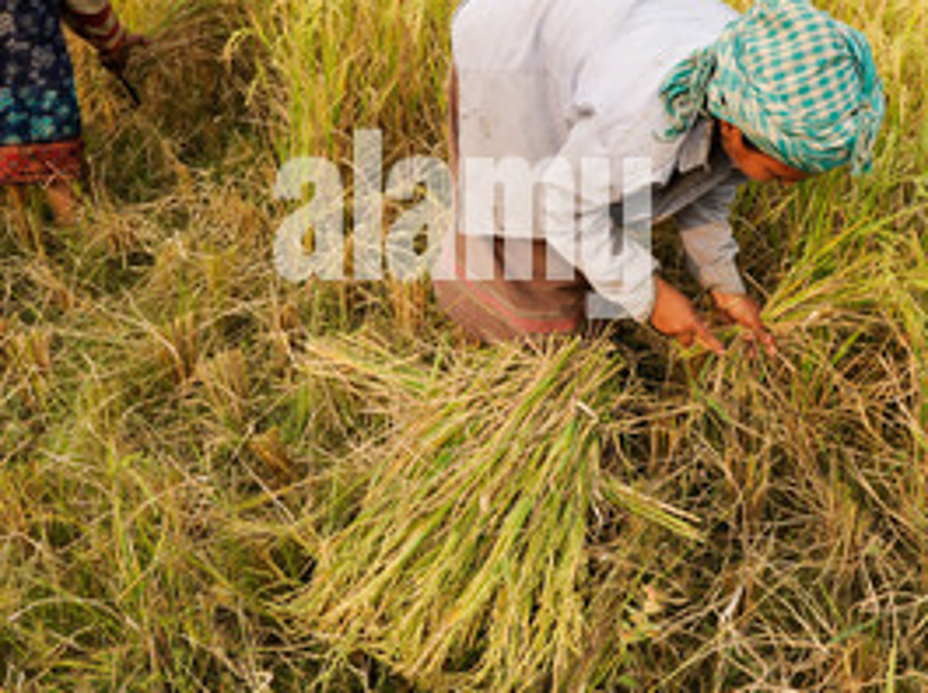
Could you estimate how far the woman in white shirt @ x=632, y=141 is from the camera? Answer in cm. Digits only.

168.2

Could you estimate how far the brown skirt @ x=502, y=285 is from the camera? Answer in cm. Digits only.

207.0

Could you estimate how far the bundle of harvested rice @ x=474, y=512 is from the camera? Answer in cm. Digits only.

167.0

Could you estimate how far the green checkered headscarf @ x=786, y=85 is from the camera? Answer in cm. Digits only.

145.9

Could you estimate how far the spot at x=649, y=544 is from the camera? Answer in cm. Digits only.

172.1

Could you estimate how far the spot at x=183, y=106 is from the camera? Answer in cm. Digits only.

289.8

